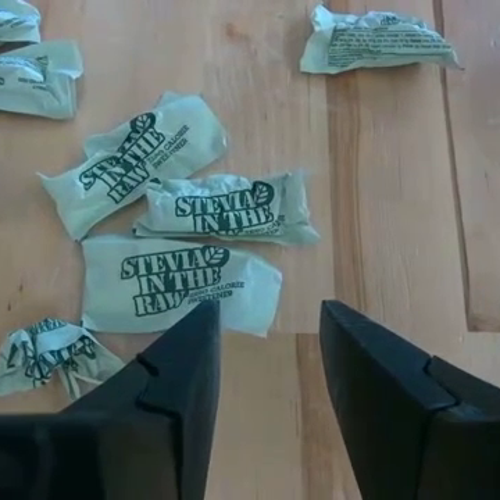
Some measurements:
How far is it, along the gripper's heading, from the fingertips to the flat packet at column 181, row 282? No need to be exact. about 0.03 meters
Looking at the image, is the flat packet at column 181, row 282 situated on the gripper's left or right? left
